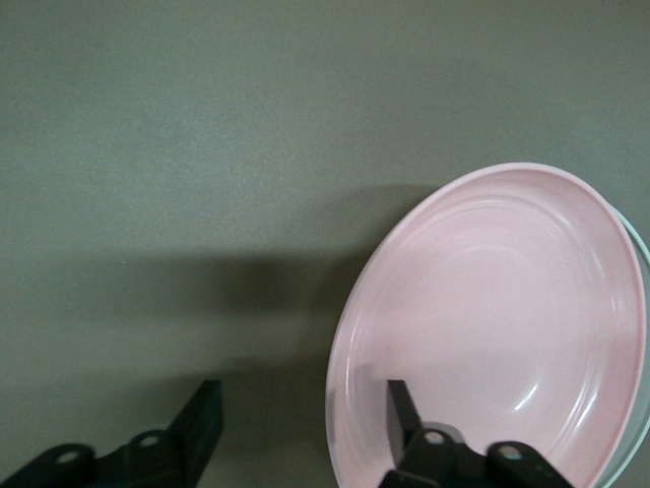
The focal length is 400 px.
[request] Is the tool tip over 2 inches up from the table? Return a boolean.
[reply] False
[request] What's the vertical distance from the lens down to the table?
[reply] Approximately 7.7 inches
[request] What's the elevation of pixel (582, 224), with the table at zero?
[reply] Approximately 0.9 inches
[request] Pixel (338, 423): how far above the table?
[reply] Approximately 1.1 inches
